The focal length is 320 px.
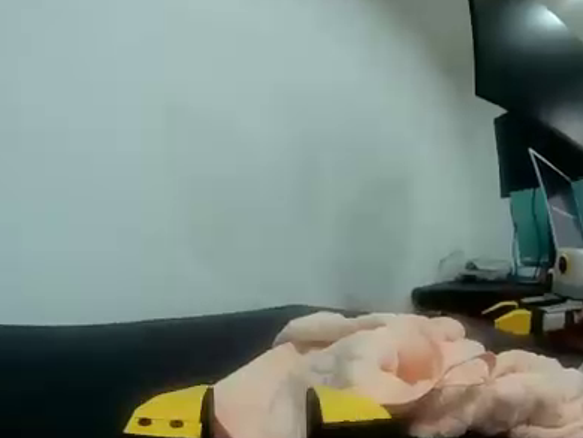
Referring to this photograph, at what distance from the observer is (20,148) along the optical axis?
0.395 metres

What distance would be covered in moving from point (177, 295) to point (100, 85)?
18.04 inches

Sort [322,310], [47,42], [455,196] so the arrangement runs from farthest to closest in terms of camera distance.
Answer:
[455,196] → [322,310] → [47,42]

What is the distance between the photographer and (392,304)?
113.6cm

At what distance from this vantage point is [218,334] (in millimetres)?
455

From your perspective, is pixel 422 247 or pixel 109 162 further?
pixel 422 247

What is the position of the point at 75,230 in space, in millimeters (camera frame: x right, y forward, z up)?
(-379, 464, -13)

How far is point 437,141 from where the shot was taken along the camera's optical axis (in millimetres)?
1517

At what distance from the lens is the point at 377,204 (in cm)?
110.2

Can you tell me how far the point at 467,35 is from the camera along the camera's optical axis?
1.698 metres

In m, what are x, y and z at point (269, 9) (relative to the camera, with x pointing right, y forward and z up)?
(-0.055, 0.852, 0.674)

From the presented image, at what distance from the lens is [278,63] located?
33.38 inches

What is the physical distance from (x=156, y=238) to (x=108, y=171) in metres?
0.163

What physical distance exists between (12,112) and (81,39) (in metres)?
0.213

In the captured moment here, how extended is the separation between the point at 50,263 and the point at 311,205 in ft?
2.172

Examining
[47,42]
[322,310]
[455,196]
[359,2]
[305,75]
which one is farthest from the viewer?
[455,196]

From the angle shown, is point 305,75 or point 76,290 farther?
point 305,75

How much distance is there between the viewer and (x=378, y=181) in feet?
3.674

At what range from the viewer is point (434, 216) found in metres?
1.414

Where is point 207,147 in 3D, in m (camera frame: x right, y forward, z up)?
(-0.184, 0.672, 0.161)

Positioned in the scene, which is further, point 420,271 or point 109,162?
point 420,271

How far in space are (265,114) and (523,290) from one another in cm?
106.3

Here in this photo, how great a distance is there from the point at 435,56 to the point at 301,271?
1791mm
